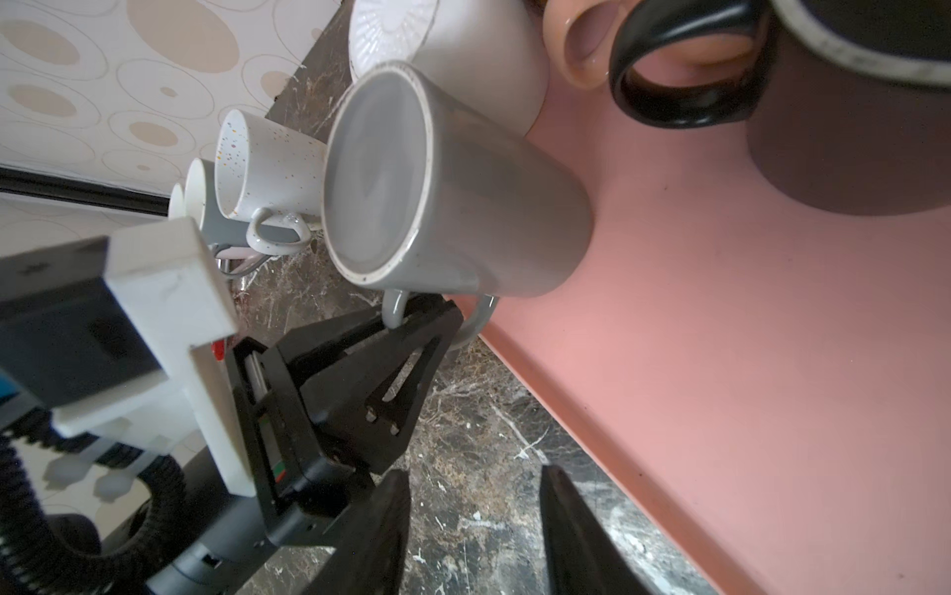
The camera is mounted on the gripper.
If the hand sits mid-frame, which side of it, left or right, has more room to spare because of the pink tray at (x=734, y=354)?
Answer: Left.
If I widen the canvas only on the side where the handle at (x=661, y=23) lies relative to the gripper, do I extend the right or left edge?
Answer: Right.
Which way would a fan aimed from the black mug at (x=840, y=95) at the handle at (x=661, y=23) push the air, right or left as seen by the camera?
Answer: Left.
